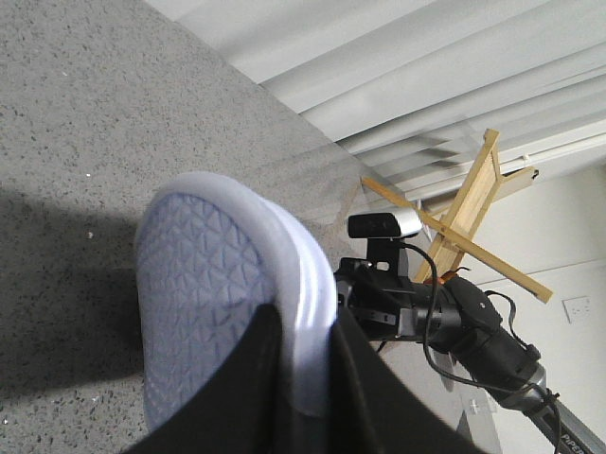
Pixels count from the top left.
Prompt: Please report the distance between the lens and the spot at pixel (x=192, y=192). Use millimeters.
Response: 144

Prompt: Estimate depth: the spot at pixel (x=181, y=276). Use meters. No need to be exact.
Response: 0.16

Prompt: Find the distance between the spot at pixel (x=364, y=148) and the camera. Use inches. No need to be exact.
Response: 37

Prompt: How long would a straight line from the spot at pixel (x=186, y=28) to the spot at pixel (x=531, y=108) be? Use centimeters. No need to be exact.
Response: 72

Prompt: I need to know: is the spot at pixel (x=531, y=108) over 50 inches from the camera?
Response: Nope.

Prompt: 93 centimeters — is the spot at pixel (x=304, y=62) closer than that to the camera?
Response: Yep.

